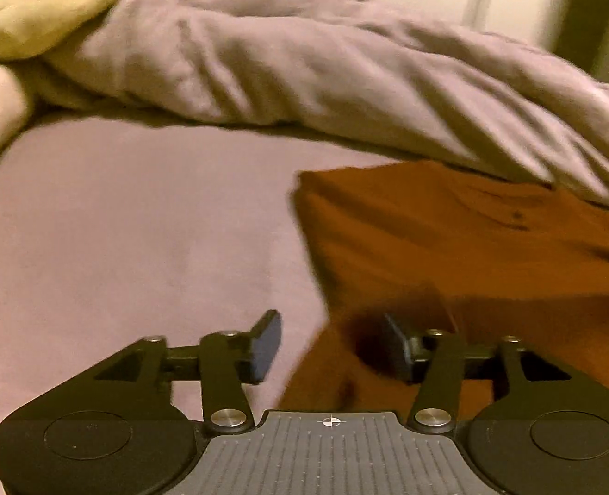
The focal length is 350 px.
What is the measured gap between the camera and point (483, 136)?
367 mm

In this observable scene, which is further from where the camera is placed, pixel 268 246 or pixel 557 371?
pixel 268 246

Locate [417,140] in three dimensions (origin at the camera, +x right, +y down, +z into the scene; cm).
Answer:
(13.5, -13.0, 38.7)

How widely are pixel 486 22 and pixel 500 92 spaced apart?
1872mm

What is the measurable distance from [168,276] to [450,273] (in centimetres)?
23.2

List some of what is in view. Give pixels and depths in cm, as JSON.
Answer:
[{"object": "rust-brown cotton garment", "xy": [468, 252], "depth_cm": 29.6}, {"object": "lilac bedsheet", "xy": [121, 229], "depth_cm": 28.4}]

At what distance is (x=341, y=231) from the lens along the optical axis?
0.291 m

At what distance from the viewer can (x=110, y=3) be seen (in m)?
0.339

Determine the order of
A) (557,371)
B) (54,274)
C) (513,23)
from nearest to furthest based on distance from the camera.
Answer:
1. (557,371)
2. (54,274)
3. (513,23)

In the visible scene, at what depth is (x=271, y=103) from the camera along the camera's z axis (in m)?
0.396

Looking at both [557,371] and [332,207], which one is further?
[332,207]

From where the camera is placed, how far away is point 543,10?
4.504 feet

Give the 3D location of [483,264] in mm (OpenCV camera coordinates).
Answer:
(164, 17, 287)

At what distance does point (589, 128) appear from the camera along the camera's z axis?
13.65 inches

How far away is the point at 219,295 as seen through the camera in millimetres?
250

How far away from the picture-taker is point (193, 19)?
1.246ft

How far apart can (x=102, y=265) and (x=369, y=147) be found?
32.7 centimetres

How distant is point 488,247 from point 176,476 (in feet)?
1.078
